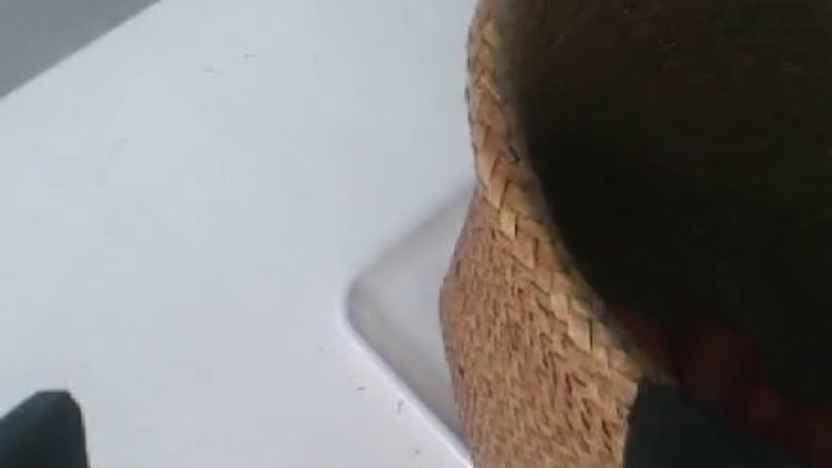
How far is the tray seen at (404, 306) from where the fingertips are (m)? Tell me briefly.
Right now, the tray seen at (404, 306) is 0.384 m from the gripper tips.

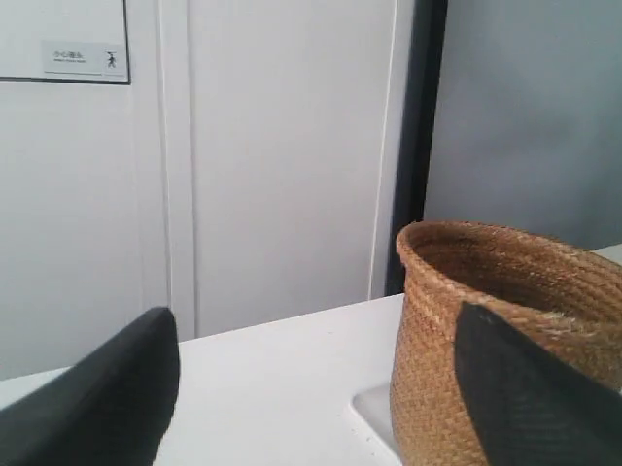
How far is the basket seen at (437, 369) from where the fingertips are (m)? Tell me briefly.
Right now, the basket seen at (437, 369) is 0.359 m from the gripper tips.

